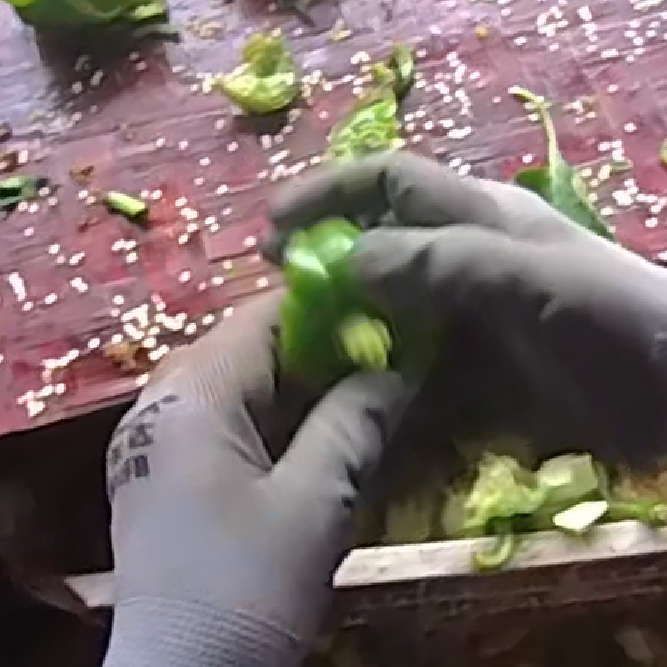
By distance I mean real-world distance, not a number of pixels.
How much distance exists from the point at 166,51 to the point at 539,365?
32.1cm

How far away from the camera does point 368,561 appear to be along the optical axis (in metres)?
0.509

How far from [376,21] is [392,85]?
0.180 ft

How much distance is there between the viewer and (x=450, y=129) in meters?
0.525

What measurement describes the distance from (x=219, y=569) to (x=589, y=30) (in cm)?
37.6

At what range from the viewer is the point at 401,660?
0.730 metres

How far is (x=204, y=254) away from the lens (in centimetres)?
50.7

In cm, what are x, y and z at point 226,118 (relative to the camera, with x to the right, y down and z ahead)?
(-5.5, -11.2, 53.6)

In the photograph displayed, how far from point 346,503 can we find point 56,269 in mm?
261

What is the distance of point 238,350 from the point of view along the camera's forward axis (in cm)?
31.7

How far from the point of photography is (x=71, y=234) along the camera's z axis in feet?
1.700

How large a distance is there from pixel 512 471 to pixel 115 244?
223 mm

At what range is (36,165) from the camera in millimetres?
535

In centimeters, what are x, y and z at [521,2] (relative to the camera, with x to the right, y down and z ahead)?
(10.2, -18.0, 55.1)

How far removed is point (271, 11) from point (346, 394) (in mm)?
307

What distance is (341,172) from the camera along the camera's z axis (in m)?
0.341

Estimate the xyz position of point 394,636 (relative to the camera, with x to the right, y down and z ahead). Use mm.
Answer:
(42, 207, 735)

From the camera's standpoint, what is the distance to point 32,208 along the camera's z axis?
1.718 ft
